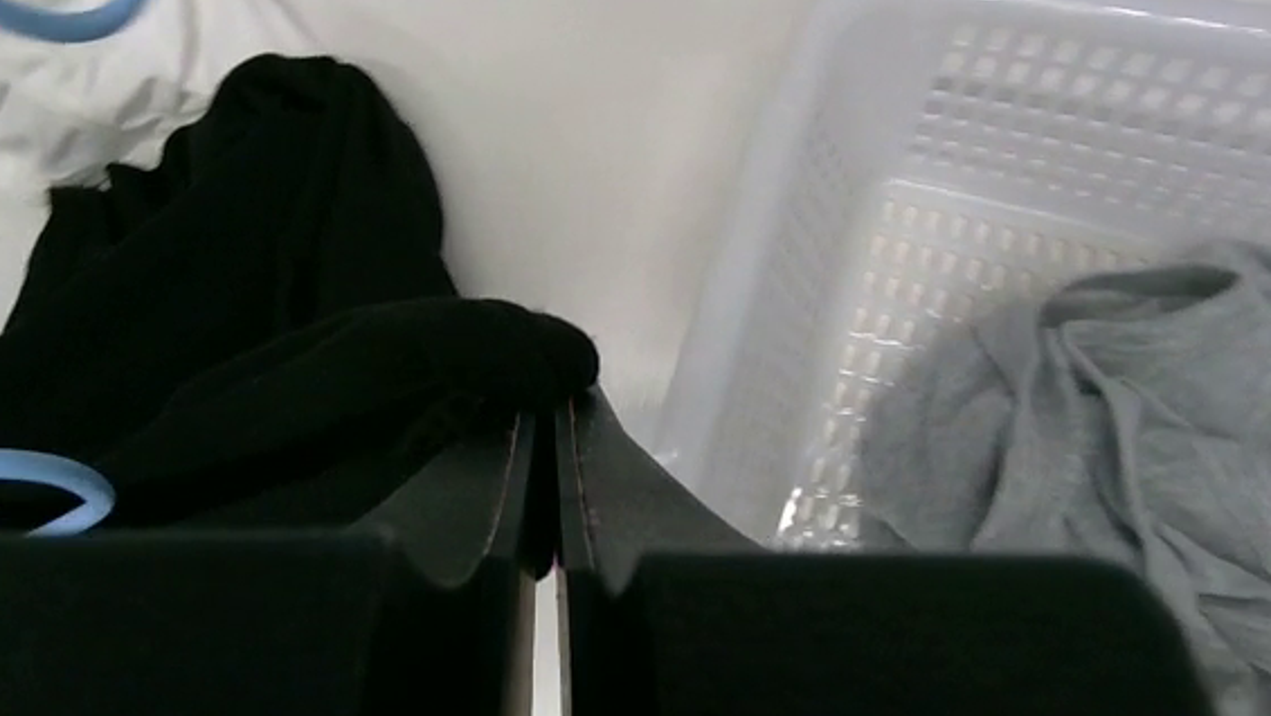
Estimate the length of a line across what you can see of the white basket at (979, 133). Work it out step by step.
True size ≈ 20.1 cm
Opposite edges: (668, 395), (1210, 0)
Size in the image = √((1210 − 668)² + (395 − 0)²) = 671 px
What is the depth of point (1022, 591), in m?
0.033
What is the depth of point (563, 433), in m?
0.108
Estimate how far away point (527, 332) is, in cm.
13.1
